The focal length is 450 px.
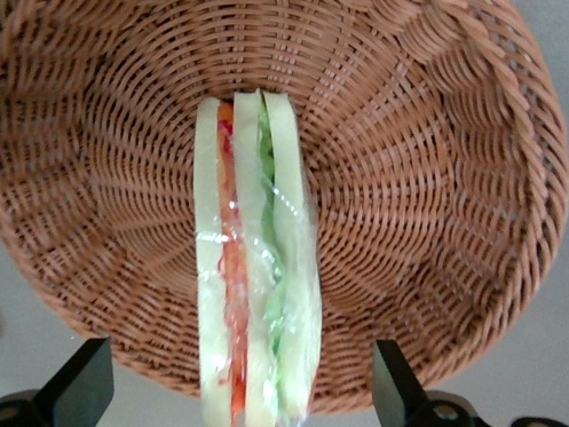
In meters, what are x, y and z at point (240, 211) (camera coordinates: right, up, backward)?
(-0.019, 0.001, -0.198)

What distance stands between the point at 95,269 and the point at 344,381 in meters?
0.176

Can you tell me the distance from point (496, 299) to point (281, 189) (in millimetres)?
123

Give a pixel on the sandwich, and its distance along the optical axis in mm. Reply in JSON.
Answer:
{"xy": [253, 301], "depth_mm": 190}

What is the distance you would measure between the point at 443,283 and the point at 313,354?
0.104m

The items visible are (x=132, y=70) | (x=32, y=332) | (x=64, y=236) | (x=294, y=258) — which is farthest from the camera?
(x=32, y=332)

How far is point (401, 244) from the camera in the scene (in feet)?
0.853

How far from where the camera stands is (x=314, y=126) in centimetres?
22.7

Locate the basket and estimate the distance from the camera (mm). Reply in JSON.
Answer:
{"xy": [460, 150], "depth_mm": 227}

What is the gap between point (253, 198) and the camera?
199 mm

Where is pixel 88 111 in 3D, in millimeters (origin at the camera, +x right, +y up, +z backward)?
(-111, 58, -248)

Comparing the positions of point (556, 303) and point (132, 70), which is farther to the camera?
point (556, 303)

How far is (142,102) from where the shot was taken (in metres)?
0.237

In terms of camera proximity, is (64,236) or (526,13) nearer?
(526,13)

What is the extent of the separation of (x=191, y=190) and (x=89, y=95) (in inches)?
3.02

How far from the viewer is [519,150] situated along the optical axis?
18.6cm

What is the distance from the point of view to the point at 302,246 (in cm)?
20.0

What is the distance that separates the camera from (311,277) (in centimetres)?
20.0

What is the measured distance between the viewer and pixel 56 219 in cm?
26.6
